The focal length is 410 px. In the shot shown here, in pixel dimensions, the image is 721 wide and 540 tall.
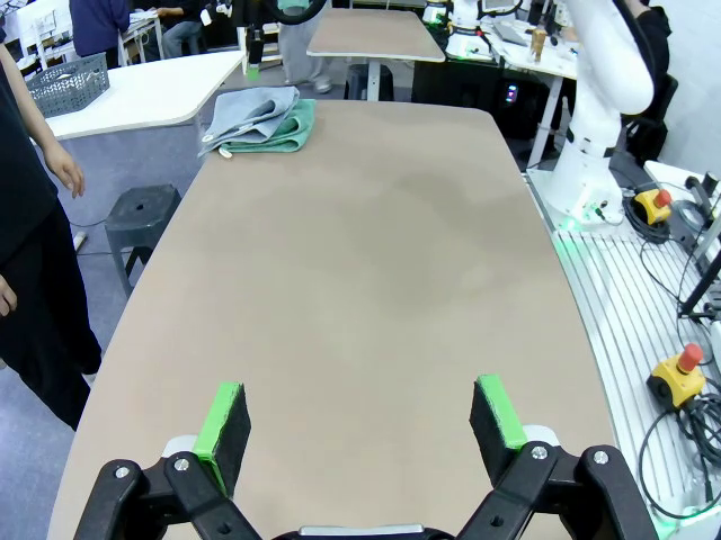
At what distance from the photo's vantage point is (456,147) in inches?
30.25

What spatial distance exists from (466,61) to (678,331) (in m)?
1.489

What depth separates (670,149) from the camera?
2.170m

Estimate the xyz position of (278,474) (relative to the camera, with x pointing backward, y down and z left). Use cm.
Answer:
(-35.1, 18.6, 7.5)

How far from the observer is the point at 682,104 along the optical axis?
1.932 m

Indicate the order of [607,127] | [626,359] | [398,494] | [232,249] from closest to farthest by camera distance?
[398,494] < [232,249] < [626,359] < [607,127]

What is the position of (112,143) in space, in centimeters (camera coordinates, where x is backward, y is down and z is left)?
(-256.6, -100.3, 184.5)

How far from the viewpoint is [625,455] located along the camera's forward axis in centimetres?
48.0

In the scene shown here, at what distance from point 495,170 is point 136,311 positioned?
2.105ft

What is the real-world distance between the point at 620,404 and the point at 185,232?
73.7cm

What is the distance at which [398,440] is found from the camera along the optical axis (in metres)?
0.378

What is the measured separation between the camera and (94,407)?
380 millimetres

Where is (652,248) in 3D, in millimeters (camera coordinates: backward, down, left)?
(-805, -70, -707)

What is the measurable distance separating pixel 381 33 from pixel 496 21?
0.650 m

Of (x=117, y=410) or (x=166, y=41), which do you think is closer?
(x=117, y=410)

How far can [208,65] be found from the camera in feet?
3.878

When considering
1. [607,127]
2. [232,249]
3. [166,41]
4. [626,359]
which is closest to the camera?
[232,249]

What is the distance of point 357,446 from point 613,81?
71.5 centimetres

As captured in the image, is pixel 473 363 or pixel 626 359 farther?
pixel 626 359

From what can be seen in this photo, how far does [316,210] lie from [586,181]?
59.3 centimetres

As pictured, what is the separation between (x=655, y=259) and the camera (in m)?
0.778

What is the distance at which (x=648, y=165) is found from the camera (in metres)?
1.008

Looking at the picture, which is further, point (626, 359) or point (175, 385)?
point (626, 359)
